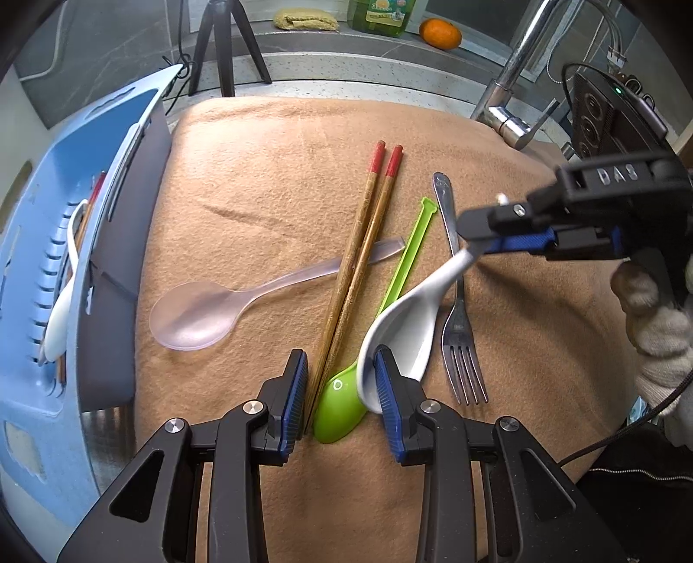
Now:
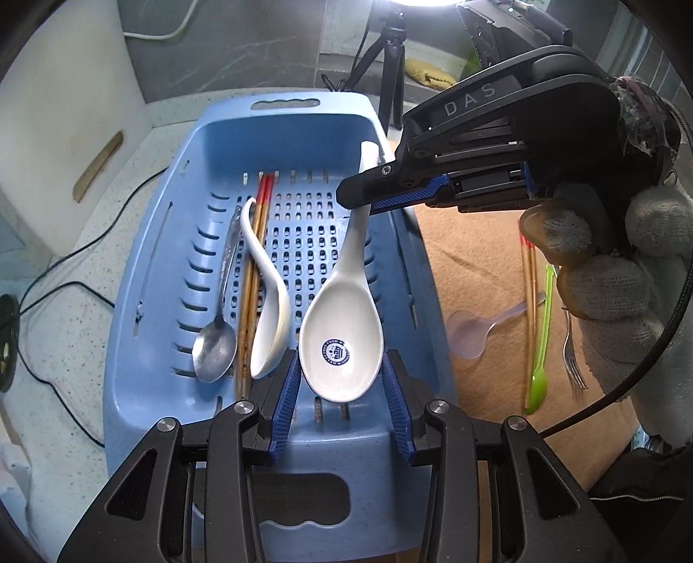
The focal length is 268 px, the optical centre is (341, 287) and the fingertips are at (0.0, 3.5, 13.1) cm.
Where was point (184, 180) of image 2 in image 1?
[34, 202]
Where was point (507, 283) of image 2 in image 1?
[315, 232]
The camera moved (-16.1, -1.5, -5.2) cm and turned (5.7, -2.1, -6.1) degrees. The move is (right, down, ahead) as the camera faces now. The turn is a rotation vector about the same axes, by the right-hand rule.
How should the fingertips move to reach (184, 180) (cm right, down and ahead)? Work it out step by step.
Match in image 1: (34, 202)
Lens distortion: too large to triangulate
Depth by eye ~ 18.2 cm
Right of the camera ~ -13.1 cm
Down from the camera ~ -8.9 cm
From the fingertips = (right, down, depth) - fingertips = (-13.1, -8.9, 18.2) - (0.0, 3.5, 13.1) = (-13.1, -12.4, 5.1) cm
Is that point where the fingertips would close? no
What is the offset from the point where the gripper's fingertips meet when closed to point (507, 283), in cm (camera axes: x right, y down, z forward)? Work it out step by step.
Match in image 1: (315, 232)
Lens distortion: too large to triangulate
Depth by eye ~ 21.3 cm
Right of the camera ~ 15.4 cm
Down from the camera ~ -0.3 cm
From the fingertips = (right, down, depth) - fingertips = (15.4, -0.3, 21.3) - (0.0, 3.5, 13.1) = (15.4, -3.8, 8.2) cm
Is that point where the fingertips would close? no
